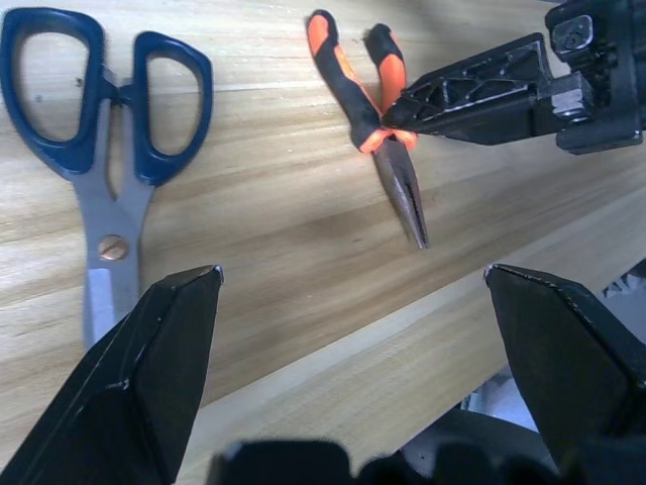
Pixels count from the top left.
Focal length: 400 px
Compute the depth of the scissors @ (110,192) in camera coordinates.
Somewhere near 0.153 m.

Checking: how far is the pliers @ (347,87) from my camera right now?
Approximately 0.226 m.

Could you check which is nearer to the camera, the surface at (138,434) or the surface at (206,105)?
Should be the surface at (138,434).

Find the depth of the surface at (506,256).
I'd say 0.257 m.

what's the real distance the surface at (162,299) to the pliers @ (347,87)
The distance is about 0.185 m.

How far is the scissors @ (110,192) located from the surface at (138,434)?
I'd say 0.116 m.

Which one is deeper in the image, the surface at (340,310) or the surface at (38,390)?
That would be the surface at (340,310).

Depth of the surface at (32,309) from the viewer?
0.135 m or so.

